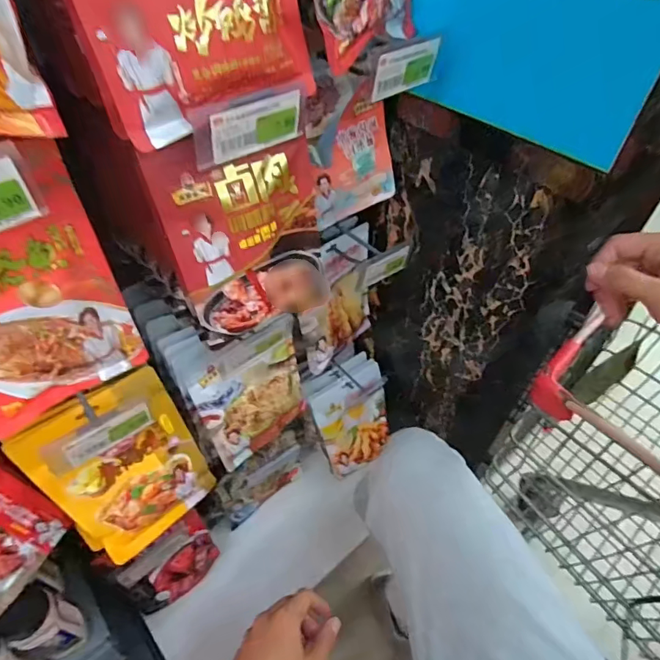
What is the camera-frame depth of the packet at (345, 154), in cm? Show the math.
Opposite edges: (318, 59), (338, 221)
Actual size parallel to the image plane ≈ 20.7 cm
Size in the image = √((338 - 318)² + (221 - 59)²) = 163 px
Focal length ≈ 460 px
Distance = focal length × actual size / size in the image = 460 × 20.7 / 163 = 58.4 cm
